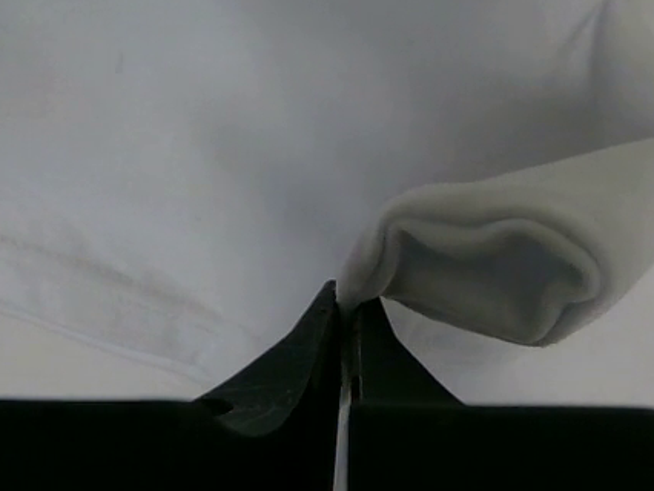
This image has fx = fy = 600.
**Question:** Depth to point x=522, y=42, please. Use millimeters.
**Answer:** 174 mm

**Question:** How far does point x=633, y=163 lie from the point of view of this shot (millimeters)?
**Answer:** 184 mm

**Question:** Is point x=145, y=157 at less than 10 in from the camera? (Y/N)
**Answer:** Y

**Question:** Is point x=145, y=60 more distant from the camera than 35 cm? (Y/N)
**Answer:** N

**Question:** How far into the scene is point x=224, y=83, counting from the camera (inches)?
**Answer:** 7.0 in

